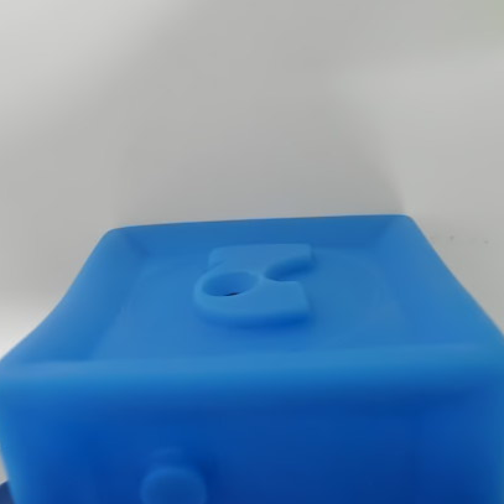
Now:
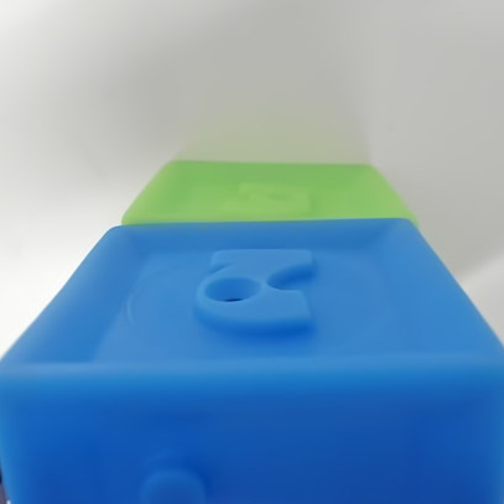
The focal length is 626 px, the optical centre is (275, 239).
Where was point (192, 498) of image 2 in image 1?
moved
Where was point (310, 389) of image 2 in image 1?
moved
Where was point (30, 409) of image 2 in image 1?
on the gripper
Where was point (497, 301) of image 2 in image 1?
out of view
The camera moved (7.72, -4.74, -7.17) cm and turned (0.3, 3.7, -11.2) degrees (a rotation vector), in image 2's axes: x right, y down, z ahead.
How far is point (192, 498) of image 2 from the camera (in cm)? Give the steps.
Match in image 1: it moved, so can't triangulate
Depth ≈ 6.8 cm
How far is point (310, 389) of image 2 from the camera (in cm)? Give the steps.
Match in image 1: it moved, so can't triangulate
Depth ≈ 6.6 cm
